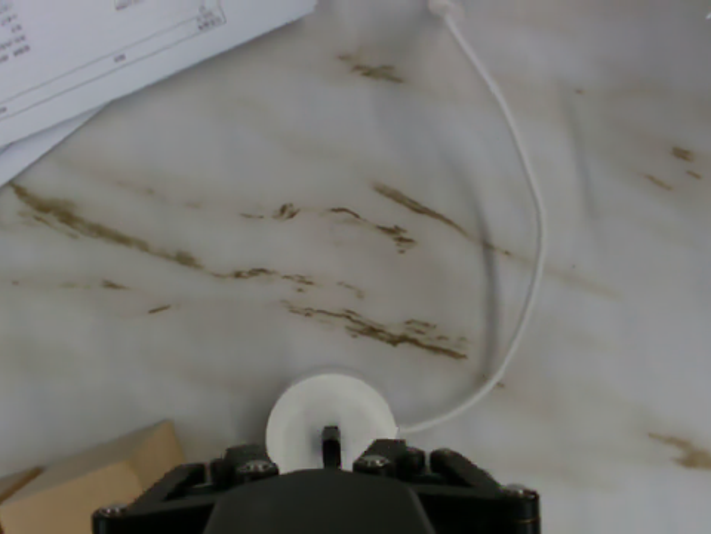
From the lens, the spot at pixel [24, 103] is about 309 mm away.
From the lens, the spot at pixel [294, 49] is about 314 mm away.
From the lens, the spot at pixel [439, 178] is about 318 mm away.
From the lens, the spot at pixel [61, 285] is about 316 mm away.
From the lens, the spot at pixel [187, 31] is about 310 mm away.
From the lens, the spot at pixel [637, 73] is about 318 mm away.
